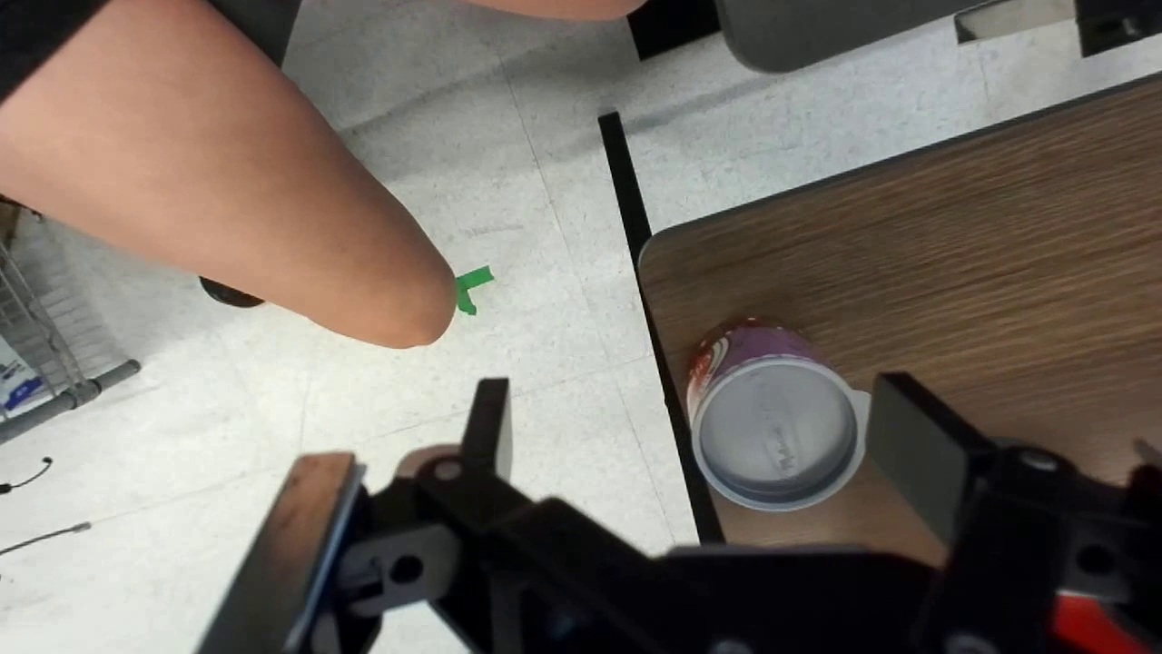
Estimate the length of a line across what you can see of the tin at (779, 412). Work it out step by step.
Actual size ~ 5.9 cm
Opposite edges: (692, 451), (847, 383)
Size in pixels = sqrt((847 - 692)**2 + (451 - 383)**2) = 169 px
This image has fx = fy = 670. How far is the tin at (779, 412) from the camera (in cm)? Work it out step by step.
Depth = focal length * actual size / size in pixels = 670 * 5.9 / 169 = 23.4 cm
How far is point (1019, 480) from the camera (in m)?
0.110
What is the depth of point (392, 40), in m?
0.942
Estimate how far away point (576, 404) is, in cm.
106.8
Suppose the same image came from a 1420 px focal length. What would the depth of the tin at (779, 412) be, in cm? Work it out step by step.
Depth = focal length * actual size / size in pixels = 1420 * 5.9 / 169 = 49.6 cm
